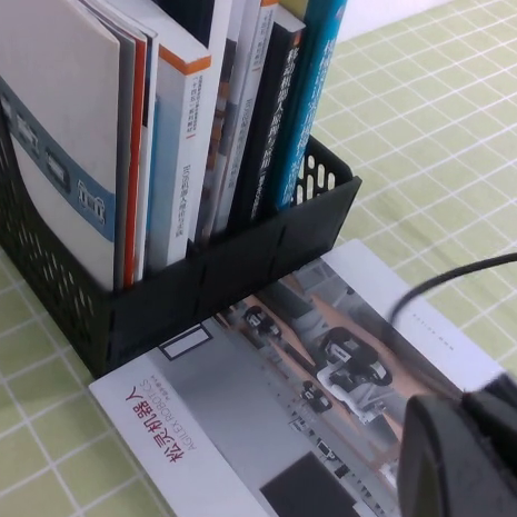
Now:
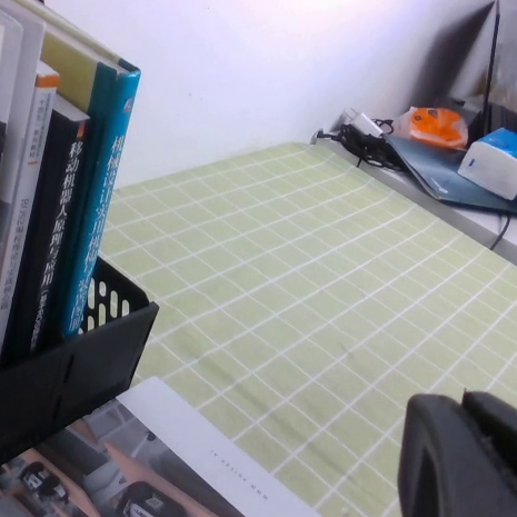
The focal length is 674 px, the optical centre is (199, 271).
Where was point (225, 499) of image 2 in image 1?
[413, 347]
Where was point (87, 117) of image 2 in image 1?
[303, 25]
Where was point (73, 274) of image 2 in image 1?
[287, 158]
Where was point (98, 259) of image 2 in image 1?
[308, 140]
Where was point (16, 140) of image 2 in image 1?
[243, 53]
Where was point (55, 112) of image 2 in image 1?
[275, 24]
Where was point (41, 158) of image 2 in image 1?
[263, 64]
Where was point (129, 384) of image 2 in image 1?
[332, 245]
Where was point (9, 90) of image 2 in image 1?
[239, 14]
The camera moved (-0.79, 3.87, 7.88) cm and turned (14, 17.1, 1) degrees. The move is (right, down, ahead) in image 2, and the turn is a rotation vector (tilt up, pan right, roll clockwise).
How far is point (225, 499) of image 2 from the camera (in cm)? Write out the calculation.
In image 1: (413, 347)
Lens distortion: small
Corrected for the turn = (413, 347) rotated by (-14, -17.1, -1) degrees = (213, 513)
Shift in y = 513 - 499 = 14 px
Pixels from centre = 513 - 271 = 242 px
Depth = (focal length × move down - pixels from centre × move ahead) / shift = (674 × 3.87 - 242 × 7.88) / 14 = (2608.38 - 1906.96) / 14 = 701.42 / 14 = 50.1 cm
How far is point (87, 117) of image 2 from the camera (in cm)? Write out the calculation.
In image 1: (303, 25)
Lens distortion: small
Corrected for the turn = (303, 25) rotated by (-14, -17.1, -1) degrees = (97, 201)
Shift in y = 201 - 117 = 84 px
Pixels from centre = 201 - 271 = -70 px
Depth = (focal length × move down - pixels from centre × move ahead) / shift = (674 × 3.87 - (-70) × 7.88) / 84 = (2608.38 - (-551.6)) / 84 = 3159.98 / 84 = 37.6 cm
